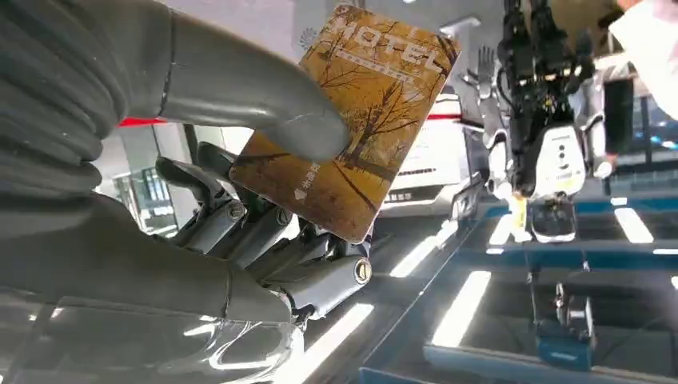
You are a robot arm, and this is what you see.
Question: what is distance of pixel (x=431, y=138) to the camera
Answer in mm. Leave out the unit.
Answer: 7434

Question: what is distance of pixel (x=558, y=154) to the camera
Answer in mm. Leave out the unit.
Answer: 1895

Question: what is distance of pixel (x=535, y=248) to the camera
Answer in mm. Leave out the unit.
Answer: 4037

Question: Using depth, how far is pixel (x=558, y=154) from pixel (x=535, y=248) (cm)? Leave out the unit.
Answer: 255.2

